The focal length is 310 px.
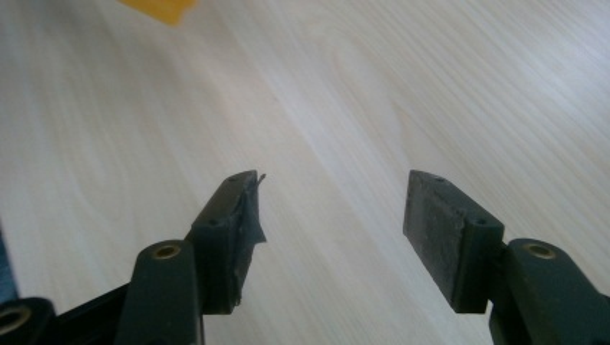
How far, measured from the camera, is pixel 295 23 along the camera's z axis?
0.251m

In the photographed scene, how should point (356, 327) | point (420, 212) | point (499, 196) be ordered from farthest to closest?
point (499, 196)
point (356, 327)
point (420, 212)

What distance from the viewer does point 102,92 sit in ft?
0.751

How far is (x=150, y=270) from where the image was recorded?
61 millimetres

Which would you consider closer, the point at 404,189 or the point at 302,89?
the point at 404,189

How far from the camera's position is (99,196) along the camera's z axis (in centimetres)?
20.4

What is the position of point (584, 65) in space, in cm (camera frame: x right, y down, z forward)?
(21.6, -8.2, 23.9)

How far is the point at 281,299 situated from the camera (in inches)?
7.27

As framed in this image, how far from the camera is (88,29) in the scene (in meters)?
0.247

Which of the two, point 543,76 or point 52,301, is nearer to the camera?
point 52,301

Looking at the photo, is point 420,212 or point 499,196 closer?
point 420,212

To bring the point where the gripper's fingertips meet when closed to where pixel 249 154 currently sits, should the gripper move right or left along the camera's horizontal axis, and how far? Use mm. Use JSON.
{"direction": "left", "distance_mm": 46}

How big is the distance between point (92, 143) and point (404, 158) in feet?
0.708

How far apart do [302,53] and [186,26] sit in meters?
0.097

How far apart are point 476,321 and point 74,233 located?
251mm

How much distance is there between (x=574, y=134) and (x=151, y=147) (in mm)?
297

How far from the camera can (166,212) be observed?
201mm

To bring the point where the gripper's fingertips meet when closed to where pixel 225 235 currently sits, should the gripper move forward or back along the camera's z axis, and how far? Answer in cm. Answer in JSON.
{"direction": "back", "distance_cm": 4.3}

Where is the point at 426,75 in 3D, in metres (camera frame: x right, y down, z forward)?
(0.092, -0.073, 0.235)

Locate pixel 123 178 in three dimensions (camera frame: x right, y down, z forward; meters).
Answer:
(-0.121, 0.005, 0.208)

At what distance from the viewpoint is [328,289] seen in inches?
7.33

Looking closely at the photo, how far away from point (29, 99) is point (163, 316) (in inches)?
10.29

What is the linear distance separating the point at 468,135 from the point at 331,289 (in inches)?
5.57

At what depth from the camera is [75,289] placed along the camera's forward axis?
186 mm

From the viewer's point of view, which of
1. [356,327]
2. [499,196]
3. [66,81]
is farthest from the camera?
[66,81]

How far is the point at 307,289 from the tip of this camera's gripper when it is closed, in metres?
0.098

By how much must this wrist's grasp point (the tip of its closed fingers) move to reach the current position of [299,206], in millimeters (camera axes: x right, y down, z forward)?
(-12, 15, 90)
